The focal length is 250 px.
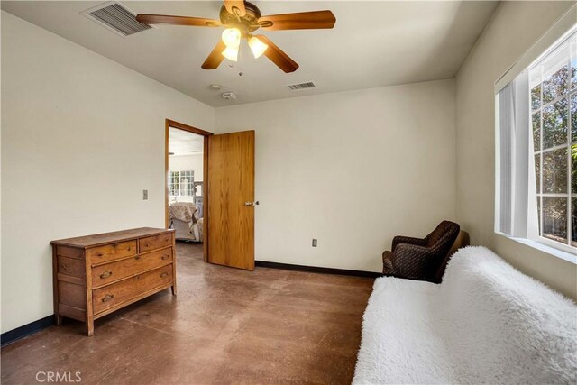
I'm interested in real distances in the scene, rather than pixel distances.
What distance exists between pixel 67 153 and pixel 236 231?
86.4 inches

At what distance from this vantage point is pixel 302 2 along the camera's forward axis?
5.99 feet

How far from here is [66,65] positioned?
2.30m

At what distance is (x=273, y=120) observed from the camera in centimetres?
390

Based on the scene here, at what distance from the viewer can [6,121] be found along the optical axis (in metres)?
1.94

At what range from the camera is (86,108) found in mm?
2449

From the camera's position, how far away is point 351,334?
2.05m

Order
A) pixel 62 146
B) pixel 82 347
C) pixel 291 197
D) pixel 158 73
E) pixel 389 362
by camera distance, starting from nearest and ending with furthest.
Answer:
pixel 389 362 → pixel 82 347 → pixel 62 146 → pixel 158 73 → pixel 291 197

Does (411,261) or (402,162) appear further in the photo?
(402,162)

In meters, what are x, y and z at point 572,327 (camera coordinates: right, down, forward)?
(0.92, 0.44, 0.81)

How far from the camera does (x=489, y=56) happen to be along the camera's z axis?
6.68 feet

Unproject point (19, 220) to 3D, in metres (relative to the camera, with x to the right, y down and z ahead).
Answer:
(-2.15, 0.22, 2.00)

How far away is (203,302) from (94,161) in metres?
1.81

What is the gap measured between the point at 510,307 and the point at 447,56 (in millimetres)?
2518

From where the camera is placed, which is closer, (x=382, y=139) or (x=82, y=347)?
(x=82, y=347)

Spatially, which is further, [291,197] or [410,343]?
[291,197]

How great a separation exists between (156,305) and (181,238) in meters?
3.22

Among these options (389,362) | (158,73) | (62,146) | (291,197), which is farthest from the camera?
(291,197)

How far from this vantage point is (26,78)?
205 centimetres

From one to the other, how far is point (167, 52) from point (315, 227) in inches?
109

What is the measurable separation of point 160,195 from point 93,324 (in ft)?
5.04

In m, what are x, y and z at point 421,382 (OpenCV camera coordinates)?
(0.54, 0.77, 1.02)

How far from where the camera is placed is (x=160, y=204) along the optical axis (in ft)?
10.6
